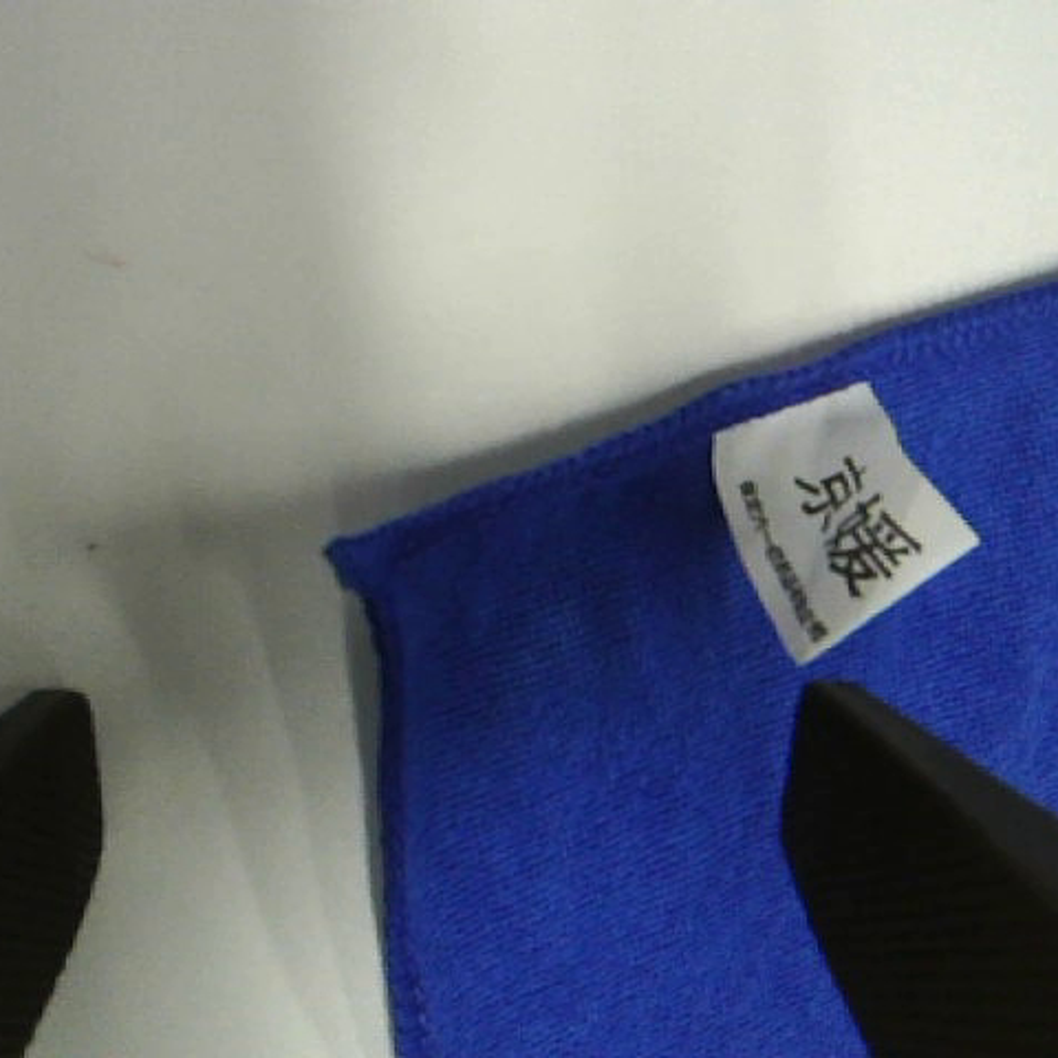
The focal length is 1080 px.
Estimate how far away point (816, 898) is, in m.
0.11
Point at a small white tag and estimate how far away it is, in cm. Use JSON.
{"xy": [843, 527], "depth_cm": 14.6}
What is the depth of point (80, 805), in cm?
11.4
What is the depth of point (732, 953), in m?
0.17
